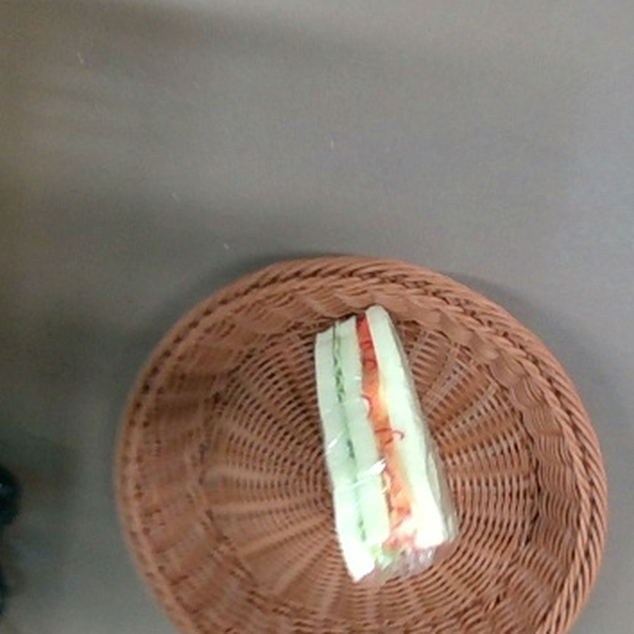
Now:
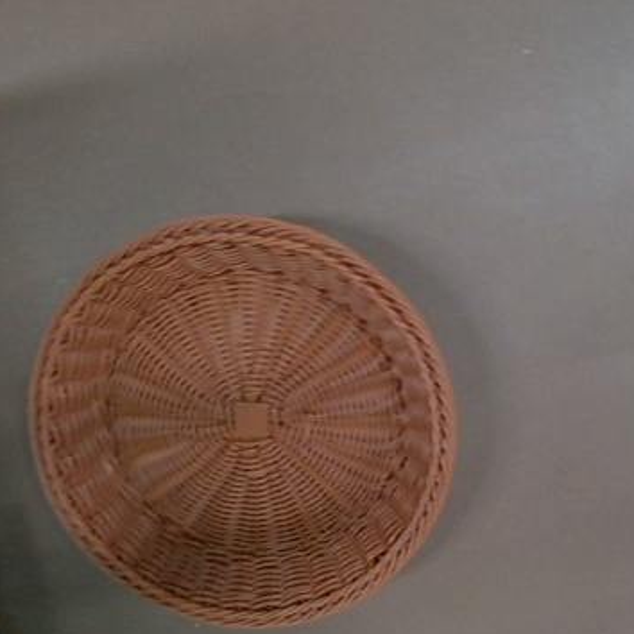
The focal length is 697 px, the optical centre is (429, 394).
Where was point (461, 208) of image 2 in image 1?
out of view
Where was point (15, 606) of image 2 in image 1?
[27, 545]
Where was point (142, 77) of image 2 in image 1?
[417, 67]
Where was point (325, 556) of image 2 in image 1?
out of view
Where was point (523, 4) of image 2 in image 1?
out of view
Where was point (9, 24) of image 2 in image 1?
out of view
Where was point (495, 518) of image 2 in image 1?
out of view
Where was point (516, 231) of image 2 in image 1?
out of view
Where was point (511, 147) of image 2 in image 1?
out of view
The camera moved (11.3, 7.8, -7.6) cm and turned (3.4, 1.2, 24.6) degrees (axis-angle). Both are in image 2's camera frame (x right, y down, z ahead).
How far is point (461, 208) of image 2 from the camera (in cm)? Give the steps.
Same point in image 1: out of view, so can't triangulate
Estimated depth ≈ 50.3 cm
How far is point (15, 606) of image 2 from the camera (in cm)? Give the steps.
Same point in image 1: (27, 545)
Lens distortion: small
With the camera's turn undone = (27, 545) rotated by (-3.4, -1.2, -24.6) degrees = (111, 753)
Disparity in y = 753 − 606 = 147 px
Pixels from centre = 753 − 394 = 359 px
Depth = (focal length × move down − pixels from centre × move ahead) / disparity = (697 × 7.8 − 359 × (-7.6)) / 147 = (5436.6 − (-2728.4)) / 147 = 8165 / 147 = 55.5 cm
